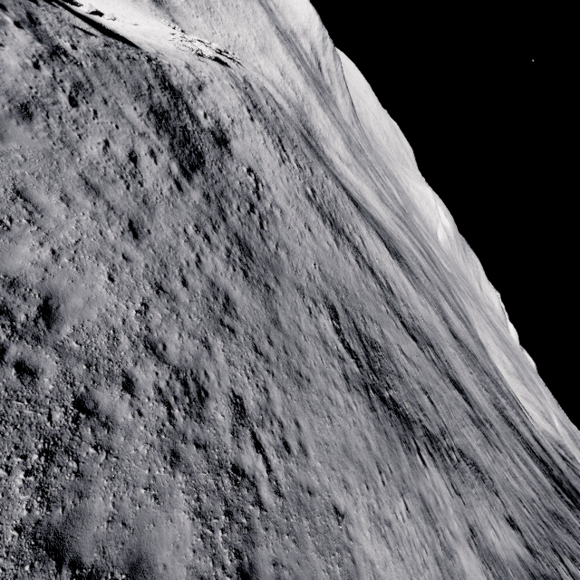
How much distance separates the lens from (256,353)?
427 inches

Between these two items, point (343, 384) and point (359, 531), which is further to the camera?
point (343, 384)

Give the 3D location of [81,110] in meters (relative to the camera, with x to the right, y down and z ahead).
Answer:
(-7.86, -6.77, 10.91)

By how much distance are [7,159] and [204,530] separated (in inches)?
416

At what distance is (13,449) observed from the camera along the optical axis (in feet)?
16.2

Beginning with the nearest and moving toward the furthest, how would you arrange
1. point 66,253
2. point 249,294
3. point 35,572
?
point 35,572 < point 66,253 < point 249,294

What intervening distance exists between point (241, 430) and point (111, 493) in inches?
141

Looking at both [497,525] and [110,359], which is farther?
[497,525]

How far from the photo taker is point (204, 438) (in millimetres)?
7578

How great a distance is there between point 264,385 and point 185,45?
37710 mm

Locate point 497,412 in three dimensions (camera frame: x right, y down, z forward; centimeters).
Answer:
(2882, 1702, 4019)

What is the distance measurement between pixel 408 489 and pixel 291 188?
22.0 meters

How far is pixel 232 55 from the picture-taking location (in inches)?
1441

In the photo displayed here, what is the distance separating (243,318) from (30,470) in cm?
731

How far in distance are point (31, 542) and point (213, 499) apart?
3380 millimetres

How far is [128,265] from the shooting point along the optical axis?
880 cm

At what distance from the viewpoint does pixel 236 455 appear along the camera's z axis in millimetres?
7957

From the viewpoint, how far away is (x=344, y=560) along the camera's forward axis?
28.0 feet

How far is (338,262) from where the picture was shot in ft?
80.0

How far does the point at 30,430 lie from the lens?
206 inches

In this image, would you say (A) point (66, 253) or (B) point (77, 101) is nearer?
(A) point (66, 253)

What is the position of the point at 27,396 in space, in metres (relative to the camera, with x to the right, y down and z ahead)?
(-4.96, 2.01, 5.48)

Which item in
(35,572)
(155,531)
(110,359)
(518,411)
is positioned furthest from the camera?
(518,411)
